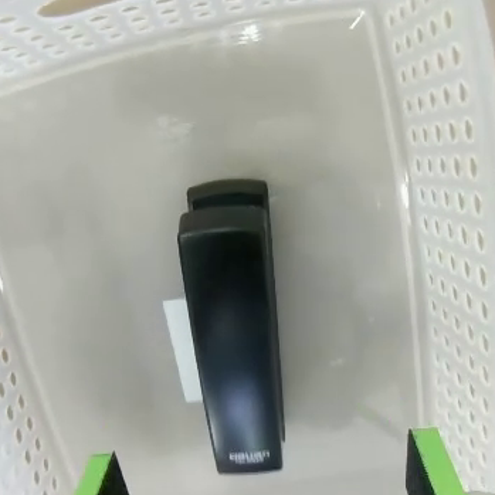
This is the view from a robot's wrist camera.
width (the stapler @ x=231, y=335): 30 mm.
